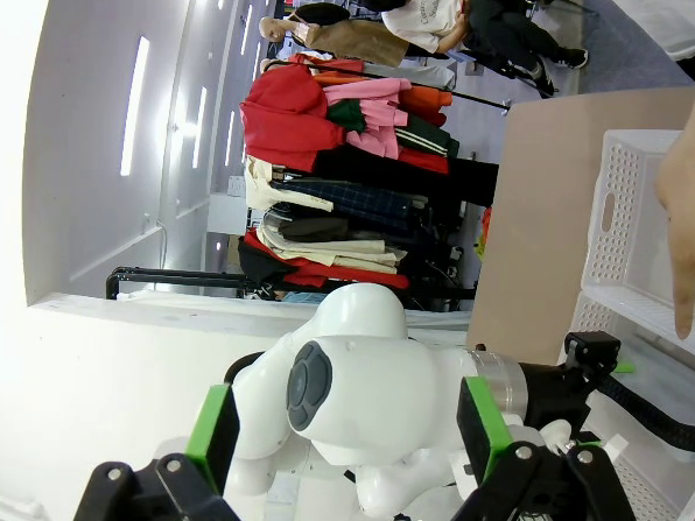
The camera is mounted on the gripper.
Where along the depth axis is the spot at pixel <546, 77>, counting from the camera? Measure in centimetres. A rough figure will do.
161 cm or so.
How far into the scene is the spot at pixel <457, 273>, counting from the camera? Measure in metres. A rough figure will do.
I'd say 2.97 m.
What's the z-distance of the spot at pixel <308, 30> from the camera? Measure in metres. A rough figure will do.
It's about 2.79 m away.
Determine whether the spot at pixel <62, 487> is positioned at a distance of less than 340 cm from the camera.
yep
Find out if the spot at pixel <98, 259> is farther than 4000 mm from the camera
nope
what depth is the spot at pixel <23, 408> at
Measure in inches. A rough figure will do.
Approximately 65 in.
